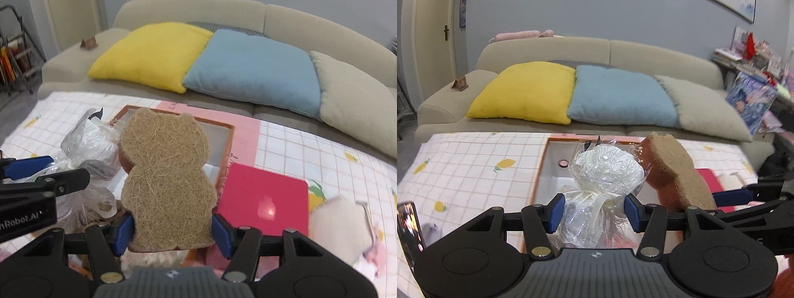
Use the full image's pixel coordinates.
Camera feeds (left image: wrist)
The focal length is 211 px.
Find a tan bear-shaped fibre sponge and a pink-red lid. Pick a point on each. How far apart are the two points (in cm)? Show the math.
Tan bear-shaped fibre sponge: pixel (168, 180), depth ≈ 13.6 cm
Pink-red lid: pixel (262, 202), depth ≈ 23.7 cm
Gap across the image ≈ 11.5 cm
Depth gap = 23.7 - 13.6 = 10.1 cm
Distance = √(gap across the image² + depth gap²) = √(11.5² + 10.1²) = 15.3 cm
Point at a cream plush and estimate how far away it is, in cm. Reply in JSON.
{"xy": [337, 228], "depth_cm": 26.0}
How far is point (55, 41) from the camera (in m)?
1.810
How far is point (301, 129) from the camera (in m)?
0.524
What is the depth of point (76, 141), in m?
0.162
